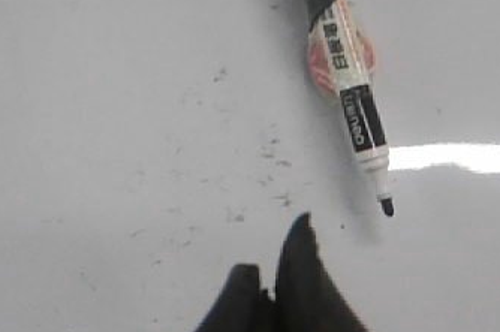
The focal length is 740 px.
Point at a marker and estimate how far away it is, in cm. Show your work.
Pixel: (342, 57)
Endpoints: (310, 68), (372, 58)
Apparent size = √((372 − 310)² + (68 − 58)²) = 63 px
Real size ≈ 2.8 cm
Distance from the camera = focal length × real size ÷ apparent size = 740 × 2.8 ÷ 63 = 32.9 cm
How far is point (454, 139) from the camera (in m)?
0.333
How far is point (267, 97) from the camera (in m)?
0.339
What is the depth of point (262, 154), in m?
0.337
